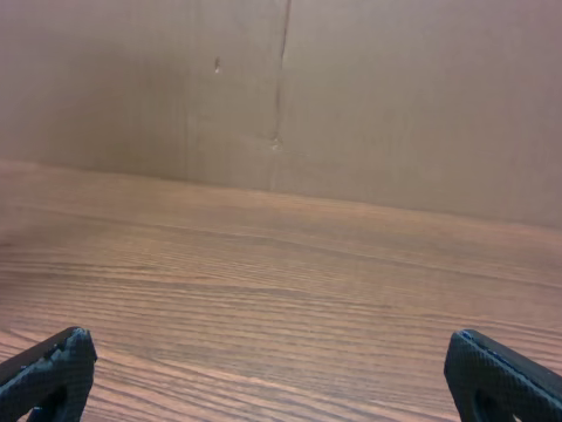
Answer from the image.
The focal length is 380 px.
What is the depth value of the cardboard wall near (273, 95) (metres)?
0.586 metres
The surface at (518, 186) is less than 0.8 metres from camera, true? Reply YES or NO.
YES
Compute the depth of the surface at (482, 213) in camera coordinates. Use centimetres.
61.5 centimetres
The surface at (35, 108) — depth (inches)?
25.7 inches
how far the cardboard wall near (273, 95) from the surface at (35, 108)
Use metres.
0.426 metres
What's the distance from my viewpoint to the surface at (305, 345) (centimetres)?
34.4 centimetres
